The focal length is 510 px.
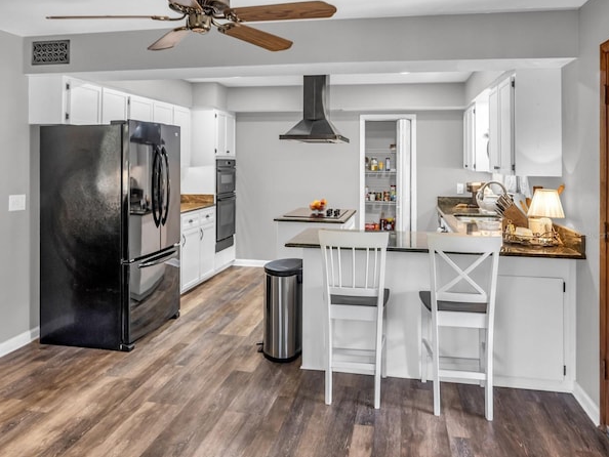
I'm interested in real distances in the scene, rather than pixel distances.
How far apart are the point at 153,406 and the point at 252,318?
188cm

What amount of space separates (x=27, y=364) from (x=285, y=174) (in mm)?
4338

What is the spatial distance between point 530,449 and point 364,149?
197 inches

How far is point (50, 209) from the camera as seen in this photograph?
157 inches

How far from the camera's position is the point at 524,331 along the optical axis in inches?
129

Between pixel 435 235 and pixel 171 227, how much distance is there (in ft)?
8.24

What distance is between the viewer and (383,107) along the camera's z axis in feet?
21.5

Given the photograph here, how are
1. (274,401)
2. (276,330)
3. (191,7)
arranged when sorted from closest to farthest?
(191,7), (274,401), (276,330)

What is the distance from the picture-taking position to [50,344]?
4018 mm

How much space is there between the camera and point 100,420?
2791 millimetres

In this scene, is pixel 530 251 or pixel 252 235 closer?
pixel 530 251

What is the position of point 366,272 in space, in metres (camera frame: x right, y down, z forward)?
(0.39, 0.27, 3.17)

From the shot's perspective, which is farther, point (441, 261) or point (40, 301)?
point (40, 301)

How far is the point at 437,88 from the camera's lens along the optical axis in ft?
21.1

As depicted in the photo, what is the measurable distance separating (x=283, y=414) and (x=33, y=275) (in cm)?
249

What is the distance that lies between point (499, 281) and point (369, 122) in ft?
13.9

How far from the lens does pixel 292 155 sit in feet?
23.5

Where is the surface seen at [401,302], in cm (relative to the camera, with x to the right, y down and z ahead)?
(65, 50, 342)

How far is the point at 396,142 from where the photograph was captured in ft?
23.0

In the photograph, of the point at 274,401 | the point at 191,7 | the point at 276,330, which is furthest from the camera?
the point at 276,330

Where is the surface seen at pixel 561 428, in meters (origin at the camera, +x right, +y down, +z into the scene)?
(1.41, 1.10, 2.78)

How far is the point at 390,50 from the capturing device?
3.38 metres
